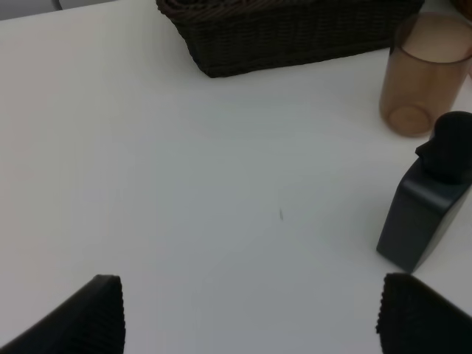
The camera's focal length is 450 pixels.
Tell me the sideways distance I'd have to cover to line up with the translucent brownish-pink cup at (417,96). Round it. right 15 cm
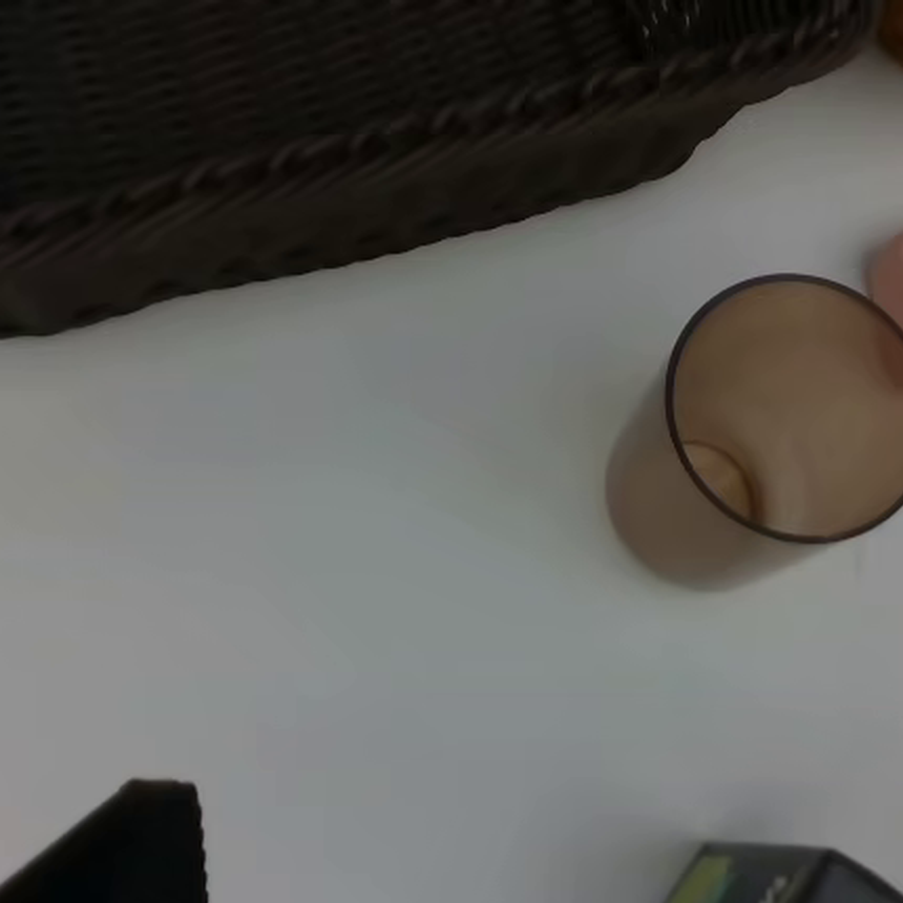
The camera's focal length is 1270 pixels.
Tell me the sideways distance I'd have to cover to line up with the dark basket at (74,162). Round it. left 14 cm
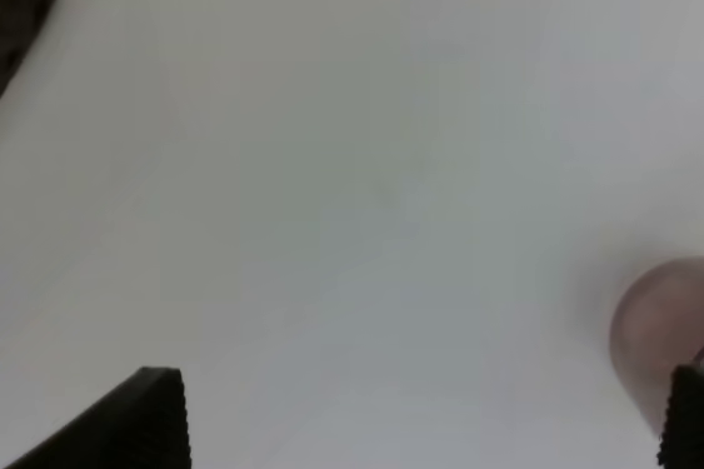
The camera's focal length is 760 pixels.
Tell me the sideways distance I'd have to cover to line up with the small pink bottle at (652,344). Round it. right 9 cm
